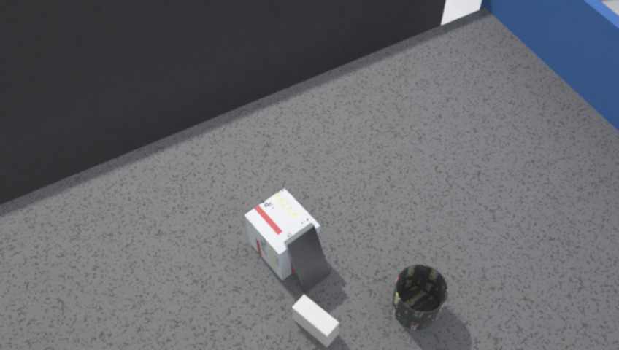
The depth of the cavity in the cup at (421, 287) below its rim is 58 mm.
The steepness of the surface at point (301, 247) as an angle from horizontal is 70°.
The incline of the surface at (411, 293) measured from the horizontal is 0°.
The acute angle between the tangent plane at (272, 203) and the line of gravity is 90°.
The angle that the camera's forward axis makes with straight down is 35°.
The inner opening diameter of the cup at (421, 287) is 61 mm.
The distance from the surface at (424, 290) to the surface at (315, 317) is 156 mm.
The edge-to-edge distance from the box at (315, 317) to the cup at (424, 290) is 74 mm.
